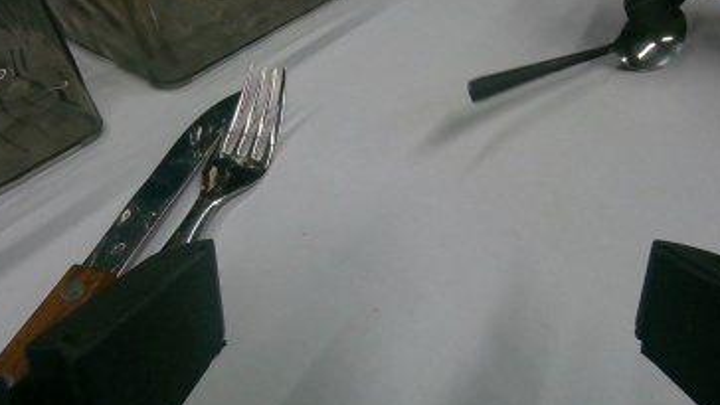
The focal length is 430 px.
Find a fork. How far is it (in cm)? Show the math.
Position in the image: (236, 166)
Opposite edges: (213, 153), (260, 175)
Apparent size = sqrt((260 - 213)^2 + (175 - 153)^2) = 52 px
True size ≈ 2.2 cm
Distance = focal length * true size / apparent size = 430 * 2.2 / 52 = 18.2 cm
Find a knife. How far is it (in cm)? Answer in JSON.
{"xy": [91, 275], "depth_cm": 12.7}
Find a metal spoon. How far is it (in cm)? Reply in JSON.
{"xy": [647, 48], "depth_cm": 25.3}
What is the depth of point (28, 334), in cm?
10.7
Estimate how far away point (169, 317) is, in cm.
6.9
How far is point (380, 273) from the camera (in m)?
0.152
